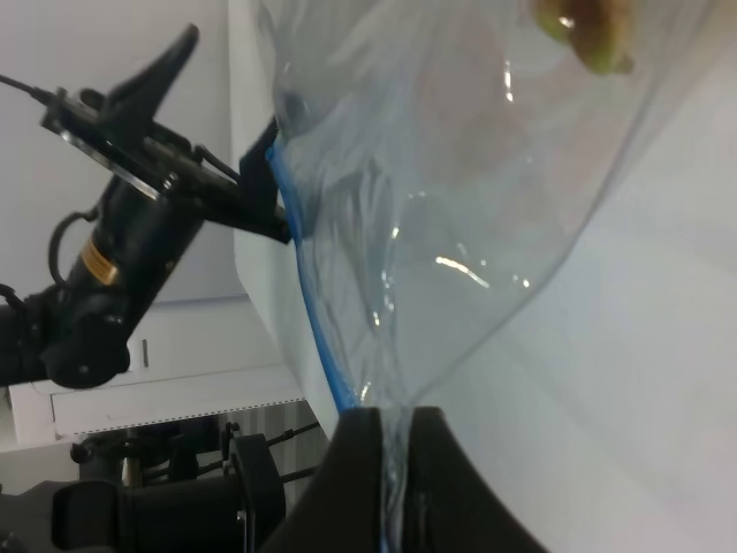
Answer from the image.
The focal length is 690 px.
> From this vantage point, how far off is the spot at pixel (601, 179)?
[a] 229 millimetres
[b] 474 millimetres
[a] 229 millimetres
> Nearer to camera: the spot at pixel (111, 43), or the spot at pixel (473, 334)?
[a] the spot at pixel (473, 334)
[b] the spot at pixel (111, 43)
[a] the spot at pixel (473, 334)
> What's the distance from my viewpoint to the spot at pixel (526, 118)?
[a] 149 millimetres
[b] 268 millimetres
[b] 268 millimetres
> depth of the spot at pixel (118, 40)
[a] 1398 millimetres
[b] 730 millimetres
[b] 730 millimetres
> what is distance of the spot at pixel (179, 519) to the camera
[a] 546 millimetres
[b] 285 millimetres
[a] 546 millimetres
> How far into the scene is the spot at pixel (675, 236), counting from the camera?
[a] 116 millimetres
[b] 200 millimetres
[b] 200 millimetres
